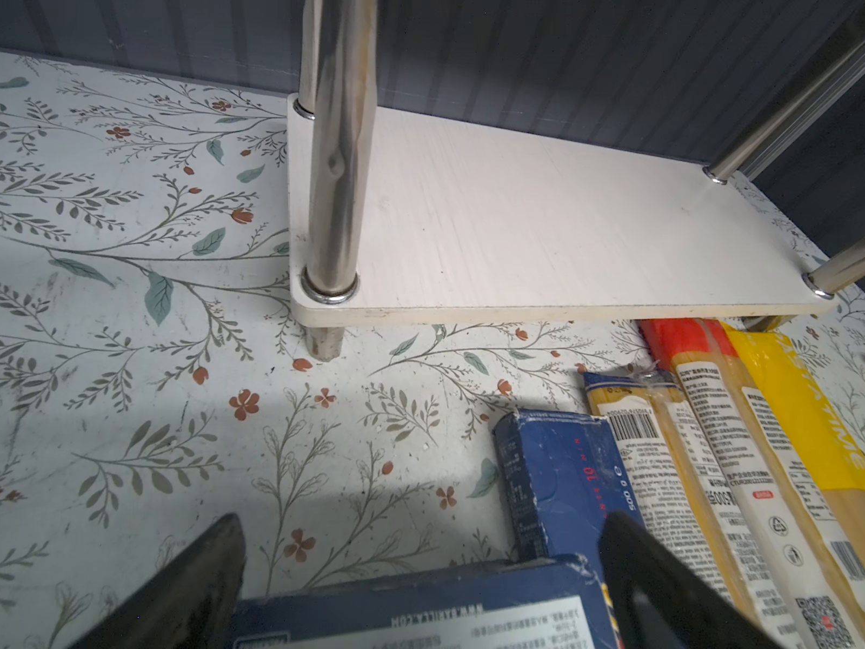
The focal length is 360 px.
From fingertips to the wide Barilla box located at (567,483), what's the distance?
139 mm

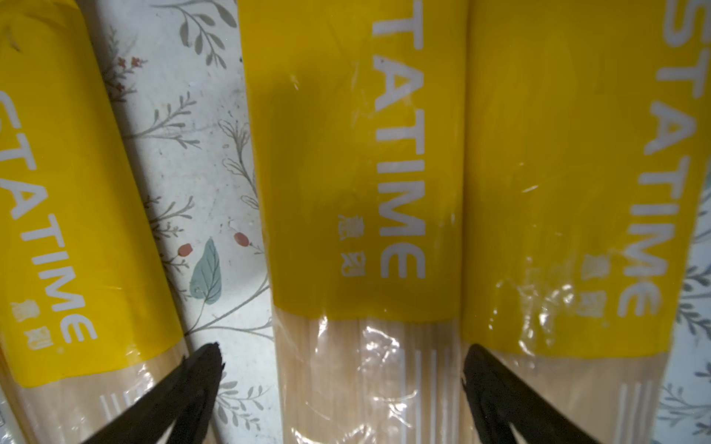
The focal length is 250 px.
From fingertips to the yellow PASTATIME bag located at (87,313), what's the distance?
110 mm

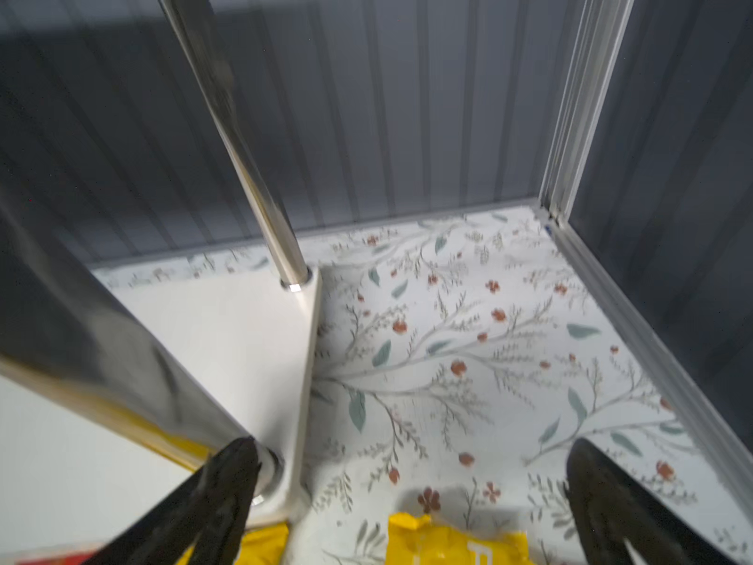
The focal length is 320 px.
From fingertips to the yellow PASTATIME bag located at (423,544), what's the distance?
146 mm

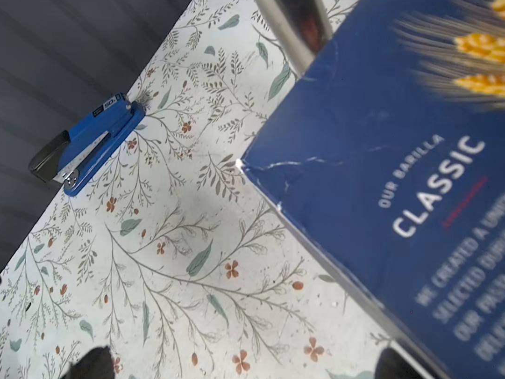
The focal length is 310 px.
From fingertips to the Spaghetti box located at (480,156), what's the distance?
83 mm

